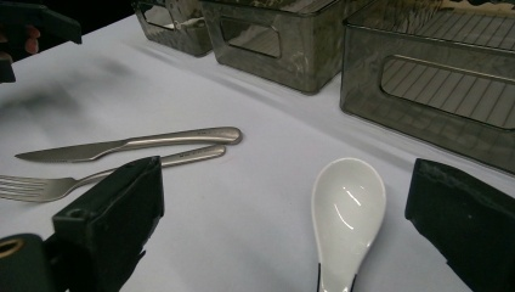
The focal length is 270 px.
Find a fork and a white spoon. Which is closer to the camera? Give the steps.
Fork: at (20, 189), depth ≈ 22.2 cm
White spoon: at (349, 194), depth ≈ 16.0 cm
Compare the depths: 16.0 < 22.2
Closer: white spoon
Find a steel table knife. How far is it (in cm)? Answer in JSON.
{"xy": [222, 135], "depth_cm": 22.9}
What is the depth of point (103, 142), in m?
0.252
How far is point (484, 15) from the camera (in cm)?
31.7
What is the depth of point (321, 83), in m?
0.254
